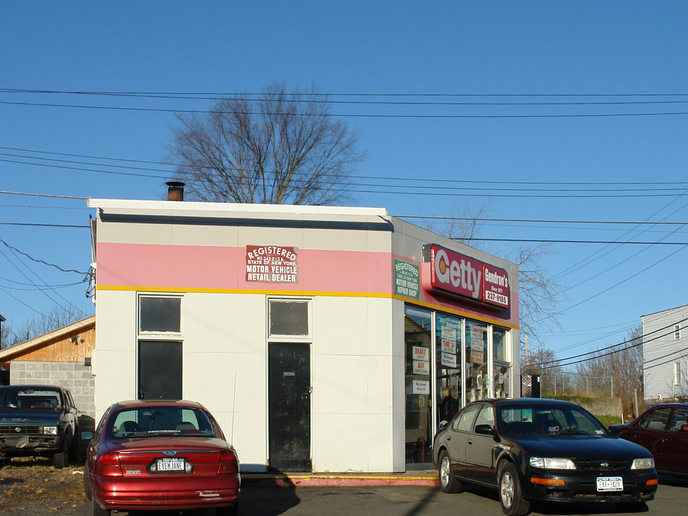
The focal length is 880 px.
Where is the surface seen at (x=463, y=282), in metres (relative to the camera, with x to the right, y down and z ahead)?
(2.59, 0.55, 19.62)

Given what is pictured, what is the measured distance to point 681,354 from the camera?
67.4 metres

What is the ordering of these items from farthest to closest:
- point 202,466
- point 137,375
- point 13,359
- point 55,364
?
point 13,359
point 55,364
point 137,375
point 202,466

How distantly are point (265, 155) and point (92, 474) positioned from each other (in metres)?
28.5

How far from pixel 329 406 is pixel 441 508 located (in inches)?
164

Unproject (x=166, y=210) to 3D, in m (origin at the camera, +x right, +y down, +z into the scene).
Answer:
(-3.32, -0.89, 16.34)

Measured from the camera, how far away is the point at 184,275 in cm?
1626

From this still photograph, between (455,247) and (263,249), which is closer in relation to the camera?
(263,249)

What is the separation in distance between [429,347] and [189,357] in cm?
530

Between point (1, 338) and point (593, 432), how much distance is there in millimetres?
54868

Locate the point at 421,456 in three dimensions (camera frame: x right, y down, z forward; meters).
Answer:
(1.61, 4.14, 18.33)

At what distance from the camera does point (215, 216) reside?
16714 millimetres

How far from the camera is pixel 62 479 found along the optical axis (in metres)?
15.4

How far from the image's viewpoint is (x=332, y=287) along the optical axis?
17045 mm

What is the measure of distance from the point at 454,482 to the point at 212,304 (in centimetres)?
542

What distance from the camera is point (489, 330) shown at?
21.5 meters

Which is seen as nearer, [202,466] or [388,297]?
[202,466]

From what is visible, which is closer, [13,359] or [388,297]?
[388,297]

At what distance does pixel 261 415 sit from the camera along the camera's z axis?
1626 centimetres

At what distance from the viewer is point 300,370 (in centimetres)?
1671

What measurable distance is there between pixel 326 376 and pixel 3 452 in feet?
21.3

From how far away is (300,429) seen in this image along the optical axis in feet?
54.1

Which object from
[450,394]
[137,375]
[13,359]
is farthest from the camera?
[13,359]
